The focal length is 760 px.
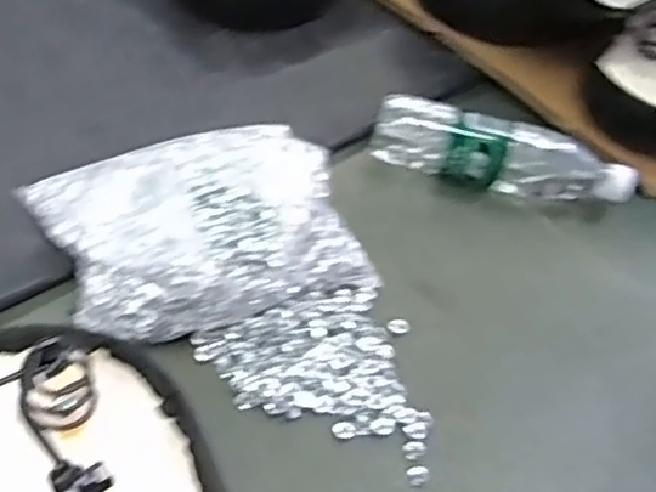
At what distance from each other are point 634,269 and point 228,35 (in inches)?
18.13

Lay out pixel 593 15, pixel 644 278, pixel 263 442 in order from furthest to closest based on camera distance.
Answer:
pixel 593 15
pixel 644 278
pixel 263 442

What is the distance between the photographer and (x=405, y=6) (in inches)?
35.13

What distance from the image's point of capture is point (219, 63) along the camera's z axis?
31.02 inches

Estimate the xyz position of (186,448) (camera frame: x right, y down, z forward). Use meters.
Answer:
(-0.084, 0.118, 0.435)

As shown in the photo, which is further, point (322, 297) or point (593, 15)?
point (593, 15)

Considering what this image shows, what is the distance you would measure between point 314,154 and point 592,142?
0.304 metres

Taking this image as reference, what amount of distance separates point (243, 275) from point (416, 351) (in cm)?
14.5

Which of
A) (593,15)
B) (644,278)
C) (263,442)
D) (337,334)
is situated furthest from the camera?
(593,15)

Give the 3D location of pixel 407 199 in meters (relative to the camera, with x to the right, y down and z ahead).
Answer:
(0.068, -0.043, 0.720)

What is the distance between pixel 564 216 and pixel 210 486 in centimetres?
45.8

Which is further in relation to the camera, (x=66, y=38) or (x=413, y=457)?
(x=66, y=38)

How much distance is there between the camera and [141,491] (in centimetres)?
42.2

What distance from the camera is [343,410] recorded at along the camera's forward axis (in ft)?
1.814

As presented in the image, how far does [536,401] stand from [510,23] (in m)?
0.438

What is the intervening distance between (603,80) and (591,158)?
3.76 inches

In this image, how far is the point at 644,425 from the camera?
1.966 ft

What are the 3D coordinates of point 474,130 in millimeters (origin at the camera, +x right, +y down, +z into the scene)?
(124, -103, 707)

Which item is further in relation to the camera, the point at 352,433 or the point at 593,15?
the point at 593,15

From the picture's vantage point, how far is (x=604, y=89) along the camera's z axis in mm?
784

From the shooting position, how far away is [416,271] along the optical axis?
0.654m

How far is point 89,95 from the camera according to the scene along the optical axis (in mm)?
728

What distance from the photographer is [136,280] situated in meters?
0.540
